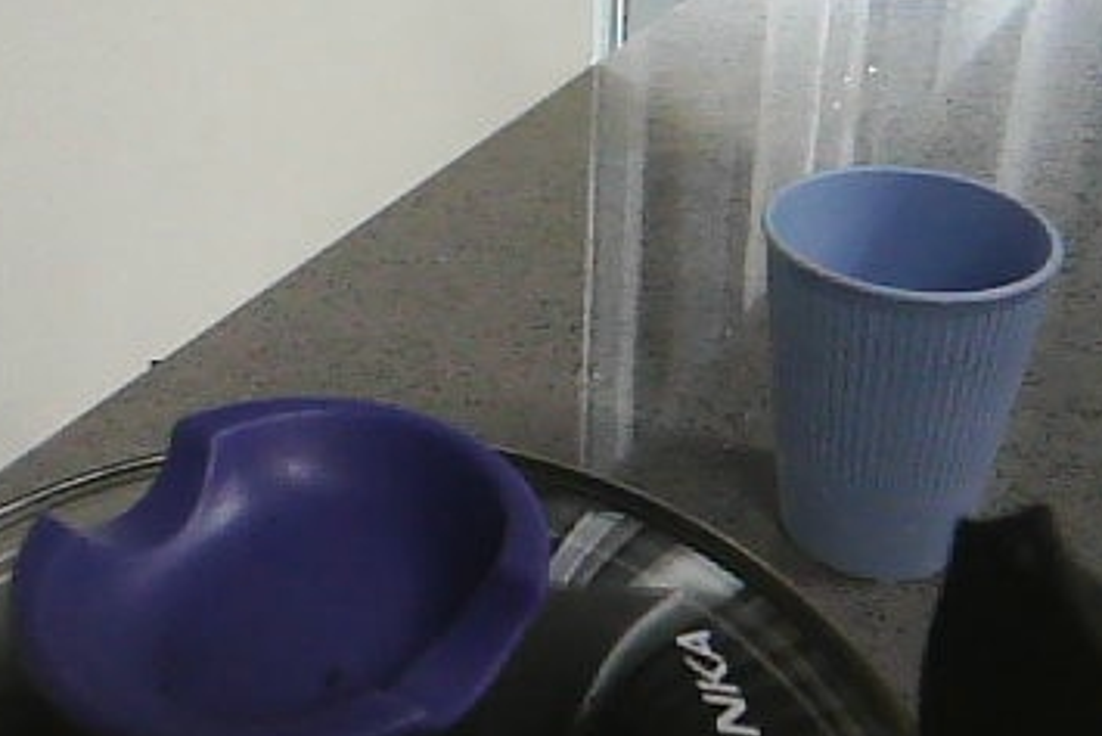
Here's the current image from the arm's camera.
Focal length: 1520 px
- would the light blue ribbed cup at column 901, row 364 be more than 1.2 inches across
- Yes.
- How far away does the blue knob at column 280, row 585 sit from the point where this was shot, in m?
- ~0.183 meters.
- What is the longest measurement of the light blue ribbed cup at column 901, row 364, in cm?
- ~12.6 centimeters.
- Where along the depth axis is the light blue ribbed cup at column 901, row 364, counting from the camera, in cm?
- ~42.7 centimeters.
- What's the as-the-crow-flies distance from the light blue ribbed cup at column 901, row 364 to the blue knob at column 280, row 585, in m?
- ~0.284 meters.
